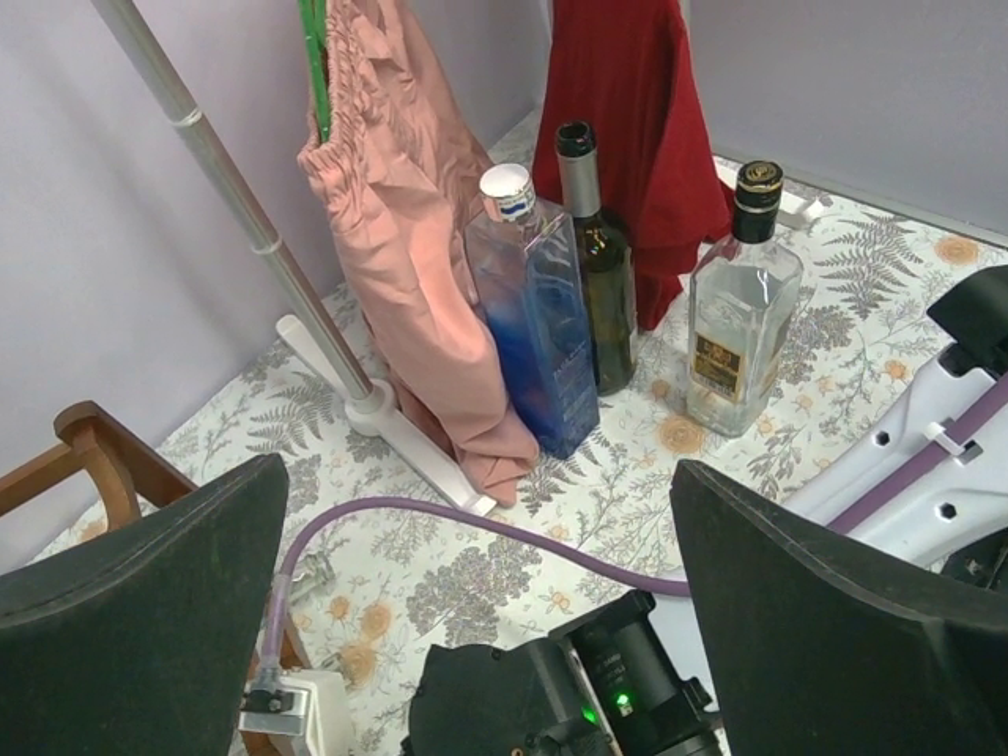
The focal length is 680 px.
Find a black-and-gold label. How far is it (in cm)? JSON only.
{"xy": [717, 363], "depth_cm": 56.4}
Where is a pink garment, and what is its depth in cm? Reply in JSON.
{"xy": [392, 172], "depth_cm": 46.8}
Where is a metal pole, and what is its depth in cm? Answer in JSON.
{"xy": [226, 177], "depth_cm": 47.2}
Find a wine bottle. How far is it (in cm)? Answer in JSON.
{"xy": [602, 243], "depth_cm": 55.0}
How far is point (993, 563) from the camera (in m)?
0.545
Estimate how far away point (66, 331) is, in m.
0.645
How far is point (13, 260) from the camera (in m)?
0.583
